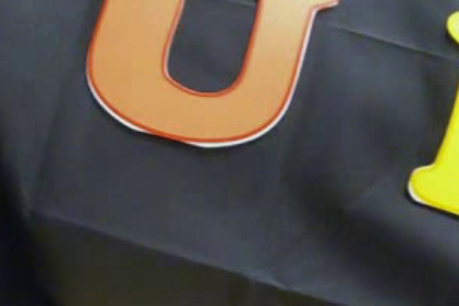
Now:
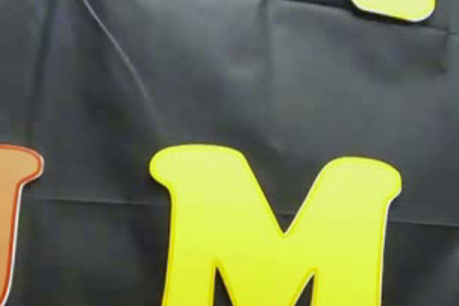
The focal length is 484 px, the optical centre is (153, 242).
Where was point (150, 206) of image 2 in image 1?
[443, 58]
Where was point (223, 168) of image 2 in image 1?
out of view
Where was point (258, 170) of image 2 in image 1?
out of view
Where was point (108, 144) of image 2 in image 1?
out of view
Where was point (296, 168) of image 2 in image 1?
out of view
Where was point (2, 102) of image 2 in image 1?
out of view
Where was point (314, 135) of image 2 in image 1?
out of view
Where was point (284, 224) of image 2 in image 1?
out of view
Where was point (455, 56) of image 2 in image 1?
out of view
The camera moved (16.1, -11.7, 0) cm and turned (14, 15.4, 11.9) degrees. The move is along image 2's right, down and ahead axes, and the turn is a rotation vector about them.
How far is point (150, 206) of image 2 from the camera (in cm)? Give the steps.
Match in image 1: (443, 58)
Lens distortion: too large to triangulate
Depth ≈ 58.7 cm
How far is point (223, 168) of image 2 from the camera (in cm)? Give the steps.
Match in image 1: out of view, so can't triangulate
Depth ≈ 58.4 cm
